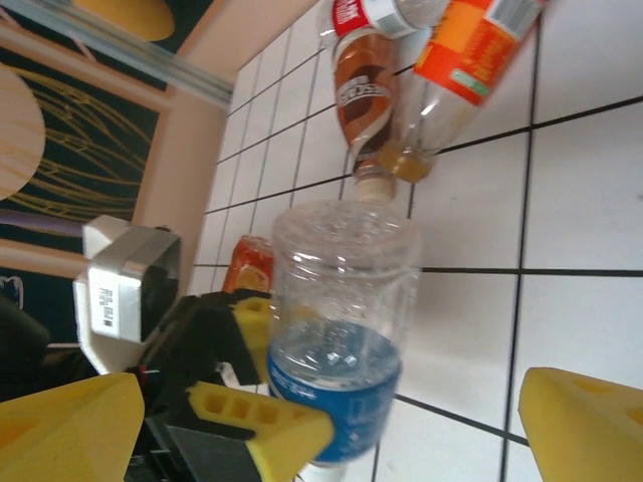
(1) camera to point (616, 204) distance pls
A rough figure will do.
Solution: 9 inches
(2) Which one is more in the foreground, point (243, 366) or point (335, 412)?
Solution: point (335, 412)
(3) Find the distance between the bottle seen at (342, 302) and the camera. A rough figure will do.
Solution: 7 inches
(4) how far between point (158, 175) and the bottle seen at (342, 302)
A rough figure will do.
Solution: 28 inches
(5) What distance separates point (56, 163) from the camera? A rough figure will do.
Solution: 27 inches
